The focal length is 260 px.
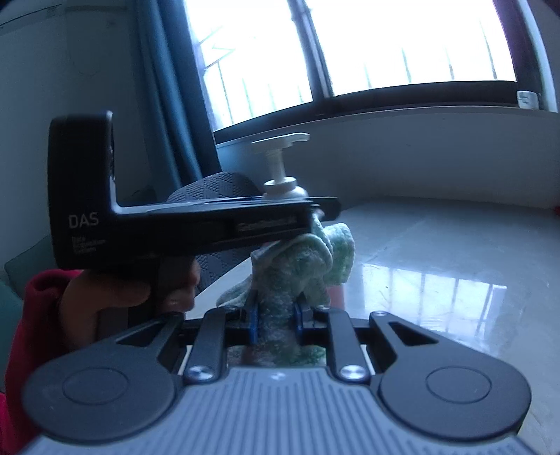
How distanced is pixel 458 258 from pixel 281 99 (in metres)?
1.070

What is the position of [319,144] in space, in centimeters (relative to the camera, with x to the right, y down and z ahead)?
(12.1, -34.1, 85.4)

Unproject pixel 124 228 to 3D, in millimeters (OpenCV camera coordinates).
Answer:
(-73, -6, 103)

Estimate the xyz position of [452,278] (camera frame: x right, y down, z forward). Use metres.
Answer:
(0.268, 0.057, 0.353)

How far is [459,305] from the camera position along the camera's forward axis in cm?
29.4

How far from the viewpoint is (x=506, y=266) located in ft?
1.076

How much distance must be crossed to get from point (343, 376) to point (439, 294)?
34.4 centimetres

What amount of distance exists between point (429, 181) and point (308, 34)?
2.599ft

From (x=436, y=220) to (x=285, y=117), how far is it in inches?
33.68

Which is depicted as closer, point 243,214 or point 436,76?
point 243,214

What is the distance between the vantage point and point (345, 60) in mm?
860

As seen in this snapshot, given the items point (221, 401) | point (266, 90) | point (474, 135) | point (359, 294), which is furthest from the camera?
point (266, 90)

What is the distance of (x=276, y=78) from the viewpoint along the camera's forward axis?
1.082m

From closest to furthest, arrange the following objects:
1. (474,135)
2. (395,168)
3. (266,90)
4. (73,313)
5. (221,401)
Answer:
(221,401)
(73,313)
(474,135)
(395,168)
(266,90)

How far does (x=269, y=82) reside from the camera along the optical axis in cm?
111.3

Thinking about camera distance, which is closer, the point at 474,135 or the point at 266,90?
the point at 474,135

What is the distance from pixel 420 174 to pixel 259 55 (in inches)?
38.44

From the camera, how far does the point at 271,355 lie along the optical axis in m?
0.109

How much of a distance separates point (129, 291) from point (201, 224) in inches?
2.06

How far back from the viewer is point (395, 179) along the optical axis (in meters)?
0.753

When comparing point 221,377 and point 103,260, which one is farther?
point 103,260

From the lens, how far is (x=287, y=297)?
0.393 ft

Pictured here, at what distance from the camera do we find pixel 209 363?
6.6cm
